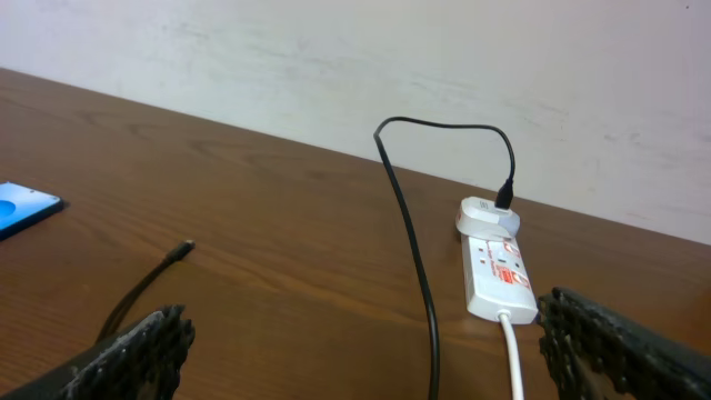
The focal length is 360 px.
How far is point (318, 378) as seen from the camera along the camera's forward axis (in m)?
0.262

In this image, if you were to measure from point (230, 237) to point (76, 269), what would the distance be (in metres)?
0.134

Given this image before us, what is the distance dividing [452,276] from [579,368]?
12.55 inches

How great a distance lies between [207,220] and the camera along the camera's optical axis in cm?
40.1

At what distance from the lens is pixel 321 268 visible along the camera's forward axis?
14.42 inches

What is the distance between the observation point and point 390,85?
566 millimetres

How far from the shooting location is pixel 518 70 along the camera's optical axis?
1.744ft

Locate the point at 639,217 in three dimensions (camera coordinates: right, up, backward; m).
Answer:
(0.471, -0.031, -0.586)

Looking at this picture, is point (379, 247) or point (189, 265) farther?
point (379, 247)

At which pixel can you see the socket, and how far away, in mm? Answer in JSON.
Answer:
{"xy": [496, 265], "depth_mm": 380}

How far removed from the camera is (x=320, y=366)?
272mm

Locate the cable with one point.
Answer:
[416, 255]

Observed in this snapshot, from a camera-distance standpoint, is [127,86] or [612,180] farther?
[127,86]

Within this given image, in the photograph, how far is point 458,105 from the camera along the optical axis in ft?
1.844

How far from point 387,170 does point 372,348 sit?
0.342 m

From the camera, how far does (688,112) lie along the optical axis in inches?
20.14

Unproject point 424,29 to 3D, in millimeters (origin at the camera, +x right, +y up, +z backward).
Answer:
(106, 246, -524)

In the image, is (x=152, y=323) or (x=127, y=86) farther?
(x=127, y=86)

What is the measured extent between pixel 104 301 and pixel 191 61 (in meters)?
0.456
